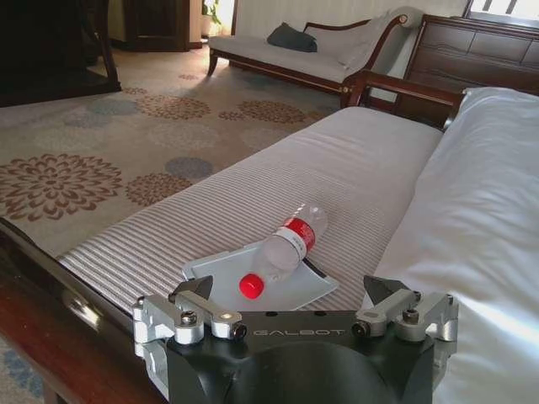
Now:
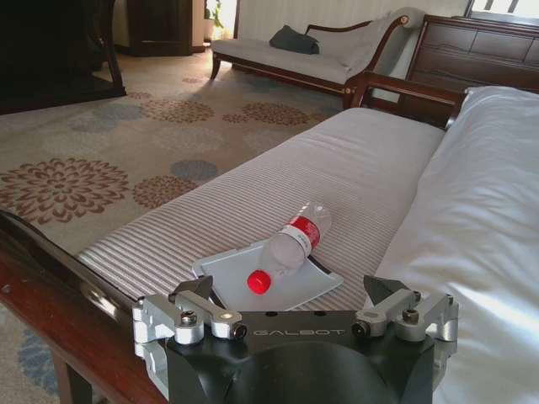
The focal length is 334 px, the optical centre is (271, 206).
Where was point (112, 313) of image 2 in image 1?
[94, 323]
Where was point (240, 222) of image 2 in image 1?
[233, 223]
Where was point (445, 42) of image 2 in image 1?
[444, 42]
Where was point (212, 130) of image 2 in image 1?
[208, 128]
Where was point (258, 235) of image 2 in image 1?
[251, 236]
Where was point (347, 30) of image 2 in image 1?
[345, 29]
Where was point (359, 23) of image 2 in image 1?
[357, 22]
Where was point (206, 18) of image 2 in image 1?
[204, 14]
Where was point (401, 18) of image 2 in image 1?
[399, 18]
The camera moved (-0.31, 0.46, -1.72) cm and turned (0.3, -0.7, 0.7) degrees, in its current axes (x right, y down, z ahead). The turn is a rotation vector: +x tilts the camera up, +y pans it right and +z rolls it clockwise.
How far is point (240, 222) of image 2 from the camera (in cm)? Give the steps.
Match in image 1: (233, 223)
Lens distortion: small
With the camera's turn undone = (233, 223) rotated by (-0.3, 0.7, -0.7) degrees = (237, 225)
Disparity in x = 237 - 240 = -3 px, too small to triangulate
Depth by eye: about 64.2 cm
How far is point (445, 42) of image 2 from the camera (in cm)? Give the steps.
Match in image 1: (444, 42)
Lens distortion: small
With the camera's turn undone = (444, 42) rotated by (-0.3, 0.7, -0.7) degrees = (447, 41)
Disparity in x = 447 - 445 = 2 px, too small to triangulate
Depth by eye: about 254.9 cm
